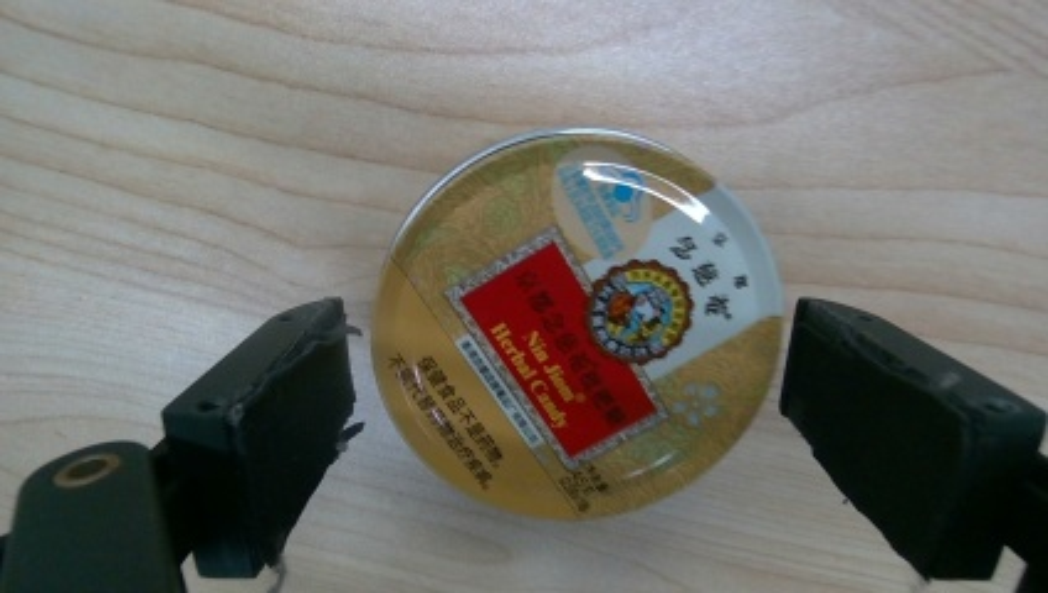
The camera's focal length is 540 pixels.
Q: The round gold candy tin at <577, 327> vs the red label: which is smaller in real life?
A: The red label
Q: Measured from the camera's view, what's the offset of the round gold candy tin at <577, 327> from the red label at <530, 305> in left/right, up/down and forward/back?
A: 0.3 inches to the right, then 0.1 inches down, then 0.1 inches forward
